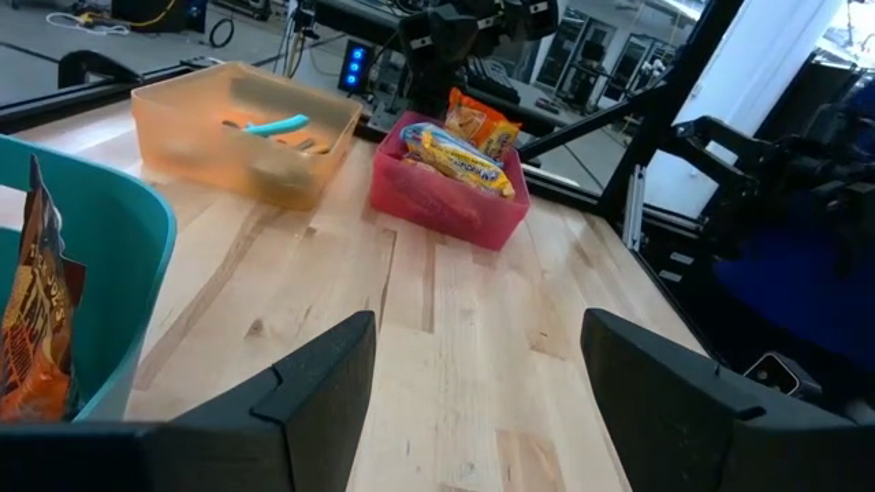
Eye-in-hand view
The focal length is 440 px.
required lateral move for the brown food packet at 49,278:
left
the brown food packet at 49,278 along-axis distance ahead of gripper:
0.04 m
